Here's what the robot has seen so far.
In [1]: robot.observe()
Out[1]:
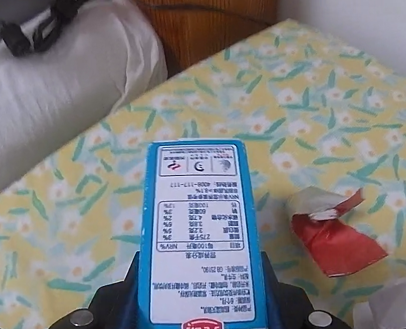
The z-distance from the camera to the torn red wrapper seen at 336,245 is 15.7 centimeters.
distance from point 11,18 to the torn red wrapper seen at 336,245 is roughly 36.8 centimeters
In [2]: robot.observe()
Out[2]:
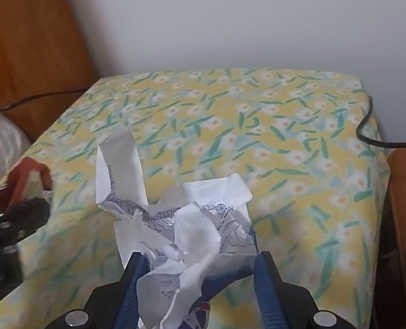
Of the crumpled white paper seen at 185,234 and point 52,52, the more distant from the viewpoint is point 52,52.
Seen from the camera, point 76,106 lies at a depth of 41.7 centimeters.
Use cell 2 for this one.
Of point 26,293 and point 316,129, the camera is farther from point 316,129.
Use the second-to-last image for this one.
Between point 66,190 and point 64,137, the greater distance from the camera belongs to point 64,137.
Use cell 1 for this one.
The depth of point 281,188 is 19.9 centimeters.
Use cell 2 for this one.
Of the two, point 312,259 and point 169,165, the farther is point 169,165.
